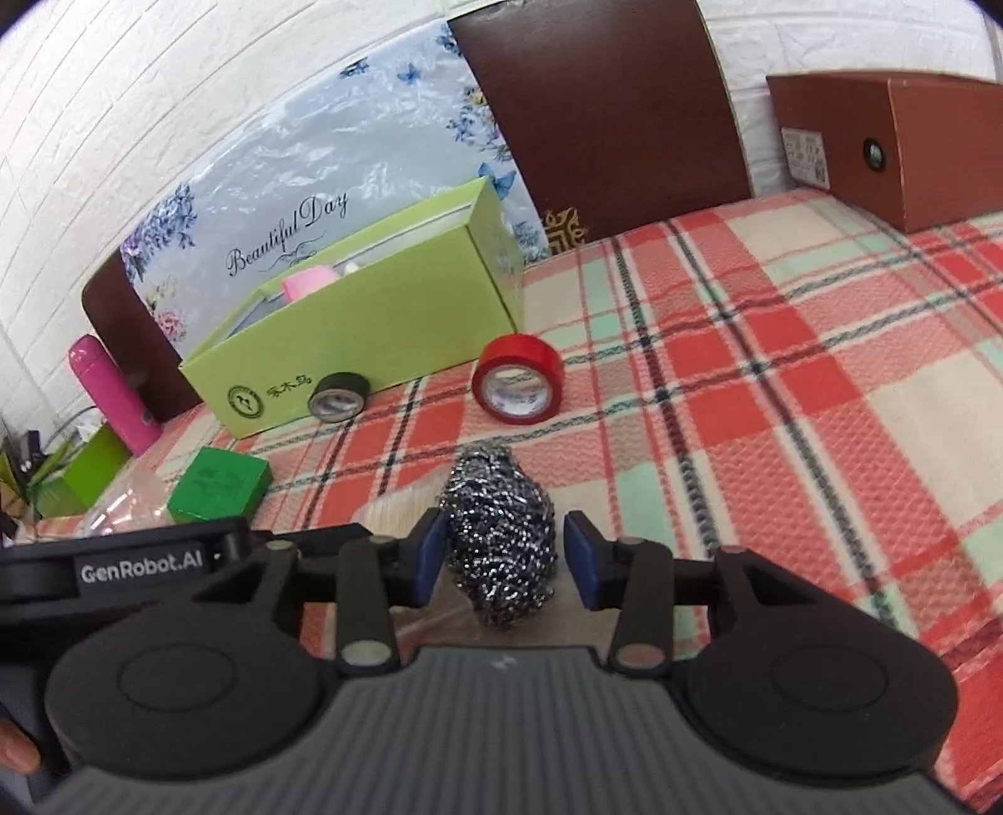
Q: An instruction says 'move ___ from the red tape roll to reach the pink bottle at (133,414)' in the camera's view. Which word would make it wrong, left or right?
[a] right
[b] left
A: a
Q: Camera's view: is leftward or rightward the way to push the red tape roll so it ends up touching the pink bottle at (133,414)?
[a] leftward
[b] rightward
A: a
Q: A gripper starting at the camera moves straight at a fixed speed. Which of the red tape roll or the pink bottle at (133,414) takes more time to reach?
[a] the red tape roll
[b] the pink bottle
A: b
